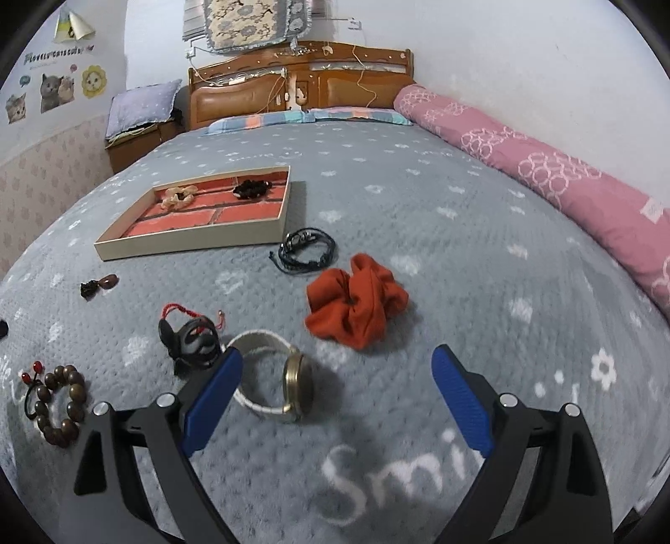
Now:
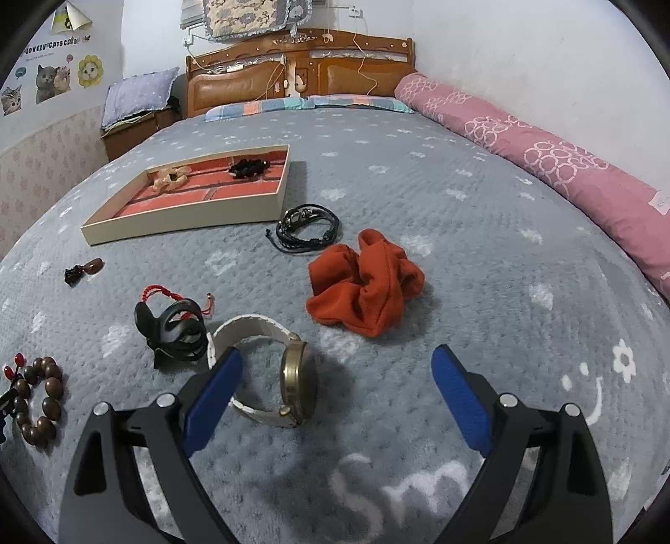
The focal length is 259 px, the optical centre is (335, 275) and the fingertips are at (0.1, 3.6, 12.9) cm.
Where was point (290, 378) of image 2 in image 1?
[291, 383]
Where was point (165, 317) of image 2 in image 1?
[184, 332]
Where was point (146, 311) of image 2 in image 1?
[167, 327]
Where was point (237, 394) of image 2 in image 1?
[245, 395]
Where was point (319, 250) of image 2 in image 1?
[317, 271]
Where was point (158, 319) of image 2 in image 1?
[178, 333]
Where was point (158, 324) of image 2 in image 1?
[179, 338]
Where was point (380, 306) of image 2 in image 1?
[365, 324]
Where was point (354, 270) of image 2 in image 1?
[346, 292]
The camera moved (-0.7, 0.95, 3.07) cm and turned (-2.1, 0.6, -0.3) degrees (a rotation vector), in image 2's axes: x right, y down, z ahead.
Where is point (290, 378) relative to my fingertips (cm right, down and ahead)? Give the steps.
Match in image 1: (291, 383)
Lens distortion: small
Corrected for the turn = (291, 383) rotated by (2.1, -0.6, 0.3) degrees = (288, 372)
Shift in y = 372 - 378 = -6 px, too small to triangulate
Estimated depth ≈ 11.4 cm
Right of the camera ≈ -2.1 cm
Down from the camera ≈ 4.9 cm
Offset = (right, down, depth) - fingertips = (-2.1, 4.9, 11.4) - (0.1, 3.6, 12.9) = (-2.2, 1.3, -1.5) cm
Would closing now pinch that exact spot? maybe
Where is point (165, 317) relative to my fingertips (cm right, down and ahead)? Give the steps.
Match in image 1: (184, 332)
Lens distortion: too large to triangulate
Estimated depth ≈ 14.0 cm
Right of the camera ≈ -11.1 cm
Down from the camera ≈ 2.8 cm
Offset = (right, down, depth) - fingertips = (-11.1, 2.8, 14.0) - (0.1, 3.6, 12.9) = (-11.2, -0.8, 1.1) cm
Would closing now pinch that exact spot? no
